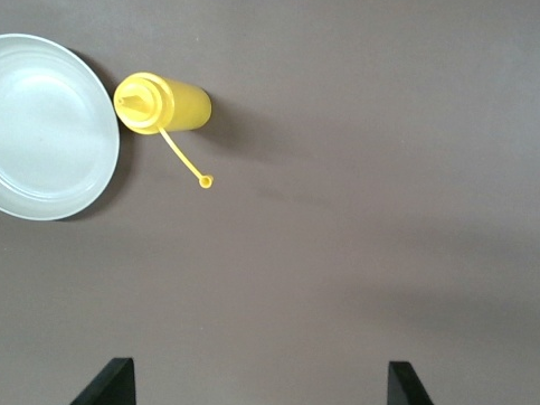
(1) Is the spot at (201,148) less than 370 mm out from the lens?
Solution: No.
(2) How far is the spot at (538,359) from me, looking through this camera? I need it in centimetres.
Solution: 49.6 cm.
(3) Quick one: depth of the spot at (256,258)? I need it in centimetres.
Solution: 50.9 cm.
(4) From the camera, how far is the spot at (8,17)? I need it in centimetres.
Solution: 48.4 cm.
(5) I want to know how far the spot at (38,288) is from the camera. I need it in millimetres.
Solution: 550 mm.
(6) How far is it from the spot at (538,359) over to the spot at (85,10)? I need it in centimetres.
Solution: 65.1 cm.
